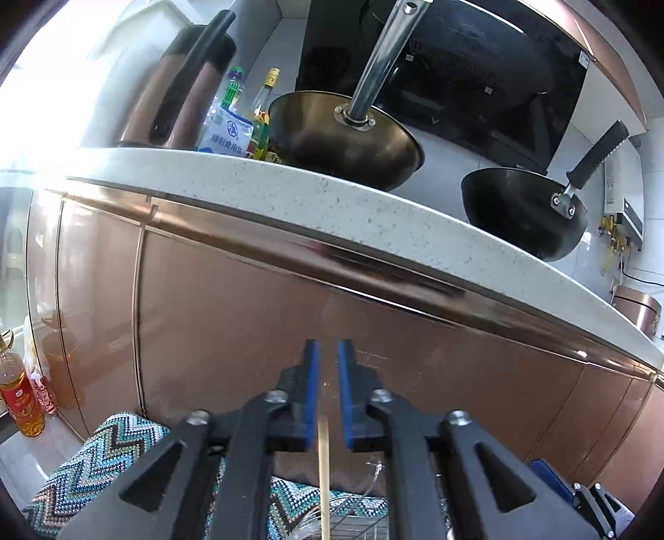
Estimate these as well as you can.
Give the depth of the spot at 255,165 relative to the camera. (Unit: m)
It's 0.190 meters away.
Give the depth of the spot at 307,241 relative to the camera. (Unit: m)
It's 0.201 meters away.
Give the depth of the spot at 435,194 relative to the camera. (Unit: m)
It's 0.728 meters away.
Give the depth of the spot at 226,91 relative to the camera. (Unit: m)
It's 0.396 meters away.
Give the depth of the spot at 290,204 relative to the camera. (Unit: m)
It's 0.192 meters away.
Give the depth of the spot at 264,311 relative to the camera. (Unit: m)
It's 0.216 meters away.
